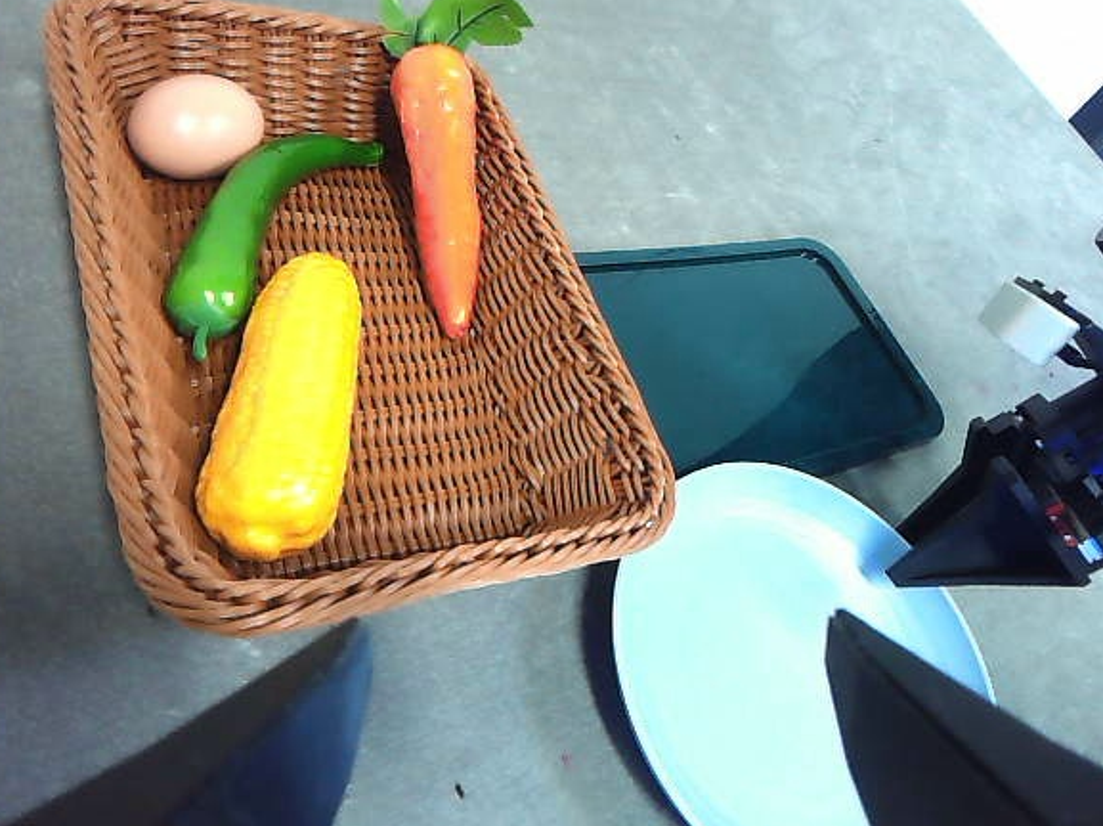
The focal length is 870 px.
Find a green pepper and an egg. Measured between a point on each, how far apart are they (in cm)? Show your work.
Green pepper: pixel (236, 236), depth ~ 35.6 cm
Egg: pixel (192, 123), depth ~ 37.5 cm
Difference in the image plane ~ 5.9 cm
Depth difference = 37.5 - 35.6 = 1.9 cm
Total distance = sqrt(difference in the image plane**2 + depth difference**2) = sqrt(5.9**2 + 1.9**2) = 6.2 cm
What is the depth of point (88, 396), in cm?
33.8
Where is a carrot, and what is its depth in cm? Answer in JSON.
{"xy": [438, 152], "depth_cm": 41.0}
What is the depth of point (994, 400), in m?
0.604
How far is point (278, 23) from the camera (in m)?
0.405
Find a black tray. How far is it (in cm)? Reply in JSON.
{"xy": [757, 352], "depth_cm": 52.1}
